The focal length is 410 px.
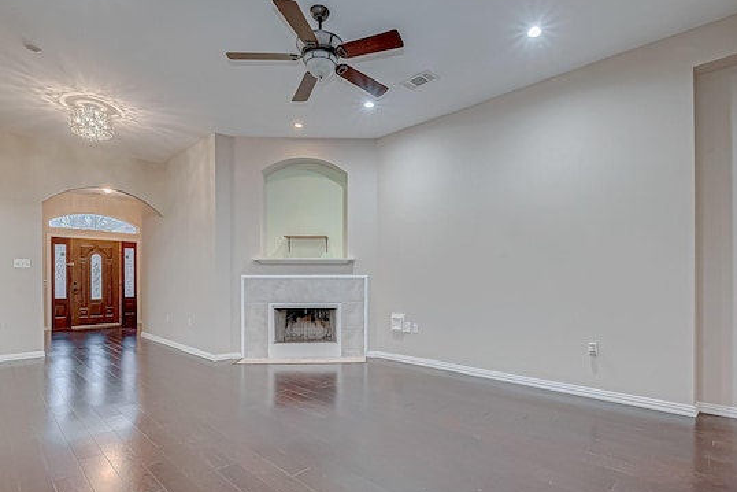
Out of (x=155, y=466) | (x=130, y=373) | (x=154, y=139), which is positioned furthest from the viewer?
(x=154, y=139)

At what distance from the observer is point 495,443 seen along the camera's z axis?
287 cm

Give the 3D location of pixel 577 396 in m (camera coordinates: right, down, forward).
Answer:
(1.90, 1.37, 3.87)

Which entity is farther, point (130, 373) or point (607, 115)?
point (130, 373)

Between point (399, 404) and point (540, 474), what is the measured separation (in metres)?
1.41

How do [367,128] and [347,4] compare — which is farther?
[367,128]

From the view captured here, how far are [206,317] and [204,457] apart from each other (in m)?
3.27

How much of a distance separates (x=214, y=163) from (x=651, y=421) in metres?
5.41

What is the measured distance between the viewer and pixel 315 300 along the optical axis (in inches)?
219

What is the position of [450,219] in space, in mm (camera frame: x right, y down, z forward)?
(956, -309, 4940)

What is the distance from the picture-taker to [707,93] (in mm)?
3507

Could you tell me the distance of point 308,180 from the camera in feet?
20.1

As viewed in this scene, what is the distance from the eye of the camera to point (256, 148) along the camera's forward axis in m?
5.72

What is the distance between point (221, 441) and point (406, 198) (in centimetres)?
358

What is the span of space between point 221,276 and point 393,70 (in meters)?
3.43

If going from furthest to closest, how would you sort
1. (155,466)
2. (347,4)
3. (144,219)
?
(144,219) > (347,4) > (155,466)

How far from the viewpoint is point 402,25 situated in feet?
10.4

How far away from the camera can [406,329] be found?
17.5 ft

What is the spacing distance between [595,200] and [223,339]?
4607mm

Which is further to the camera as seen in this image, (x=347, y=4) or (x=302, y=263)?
(x=302, y=263)

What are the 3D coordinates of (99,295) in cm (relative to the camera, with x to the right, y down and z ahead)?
(-593, 108, 886)

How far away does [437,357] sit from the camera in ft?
16.4

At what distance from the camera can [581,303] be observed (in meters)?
3.92
